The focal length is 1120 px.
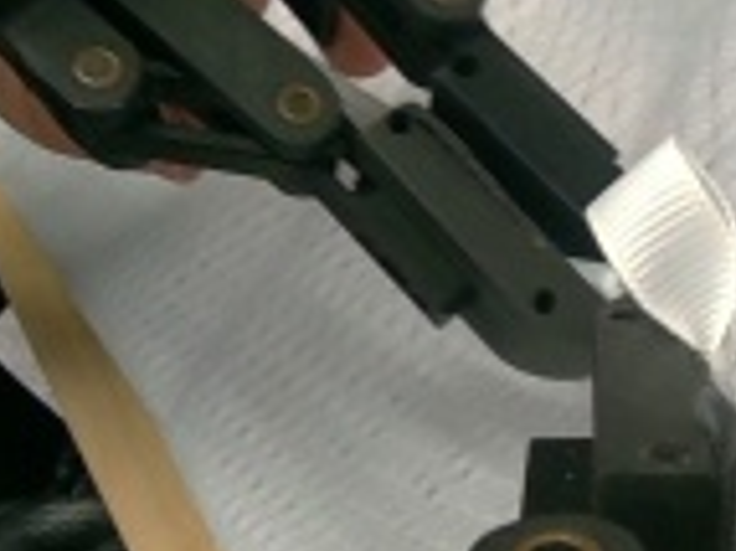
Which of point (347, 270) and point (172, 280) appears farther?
point (172, 280)

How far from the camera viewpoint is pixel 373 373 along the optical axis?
23.8 cm

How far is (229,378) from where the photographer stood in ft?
0.880

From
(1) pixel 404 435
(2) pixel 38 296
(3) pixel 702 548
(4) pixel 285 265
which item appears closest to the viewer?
(3) pixel 702 548

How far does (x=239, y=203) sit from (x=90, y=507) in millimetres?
144

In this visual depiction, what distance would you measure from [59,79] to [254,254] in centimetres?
15.1

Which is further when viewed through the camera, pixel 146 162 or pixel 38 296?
pixel 38 296

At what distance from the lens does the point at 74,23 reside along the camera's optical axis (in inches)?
5.29

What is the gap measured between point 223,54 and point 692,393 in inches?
2.82

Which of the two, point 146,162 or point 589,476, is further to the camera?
point 146,162

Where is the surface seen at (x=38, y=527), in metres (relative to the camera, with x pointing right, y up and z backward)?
(-0.101, -0.081, -0.383)

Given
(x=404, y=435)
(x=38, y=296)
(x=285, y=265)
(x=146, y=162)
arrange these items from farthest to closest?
(x=38, y=296), (x=285, y=265), (x=404, y=435), (x=146, y=162)

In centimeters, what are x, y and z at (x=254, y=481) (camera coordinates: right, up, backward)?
(-2.3, -4.4, -24.8)

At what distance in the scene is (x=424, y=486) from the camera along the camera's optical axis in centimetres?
21.6

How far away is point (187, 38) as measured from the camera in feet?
0.437

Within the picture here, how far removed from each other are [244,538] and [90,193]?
14.0cm

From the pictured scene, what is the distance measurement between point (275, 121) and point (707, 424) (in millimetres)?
68

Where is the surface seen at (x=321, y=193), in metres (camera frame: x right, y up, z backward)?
(-0.005, 0.010, -0.140)

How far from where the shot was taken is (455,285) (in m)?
0.135

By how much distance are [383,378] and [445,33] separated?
107mm

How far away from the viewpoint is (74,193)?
353mm

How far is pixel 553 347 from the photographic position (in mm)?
132

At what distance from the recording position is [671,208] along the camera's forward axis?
102 mm
